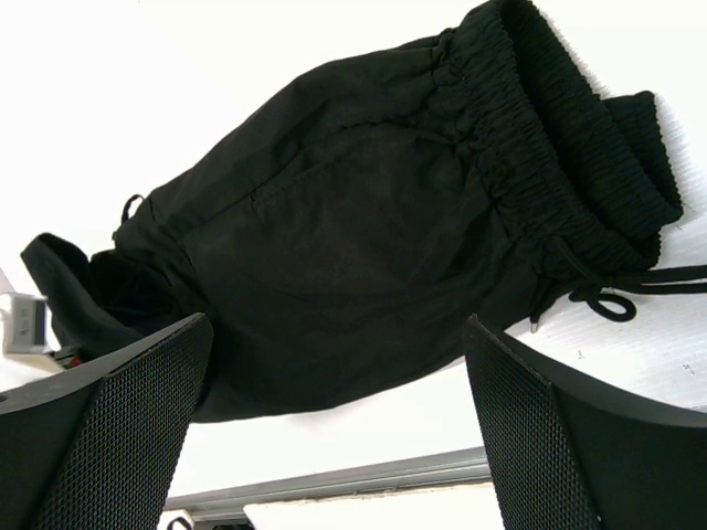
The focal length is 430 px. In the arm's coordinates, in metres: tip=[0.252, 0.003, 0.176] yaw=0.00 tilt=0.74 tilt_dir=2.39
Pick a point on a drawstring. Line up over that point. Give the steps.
Drawstring: at (652, 282)
Where the gripper would land: (460, 232)
Offset right in the picture ≈ 0.093 m
Offset up in the picture ≈ -0.008 m
Picture right, in the arm's axes = (cos(yaw), sin(yaw)) = (cos(0.00), sin(0.00)) = (1.000, 0.000)
Picture up, in the arm's axes = (-sin(yaw), cos(yaw)) = (0.000, 1.000)
Move = offset right × picture right + offset up × picture up = 0.093 × (1.000, 0.000) + (-0.008) × (0.000, 1.000) = (0.093, -0.008) m
Target = tip + move = (0.252, 0.003) + (0.093, -0.008) = (0.345, -0.005) m
Distance to move = √(0.093² + (-0.008)²) = 0.093 m
Already lined up (within 0.02 m)? 0.093 ≥ 0.02, so no
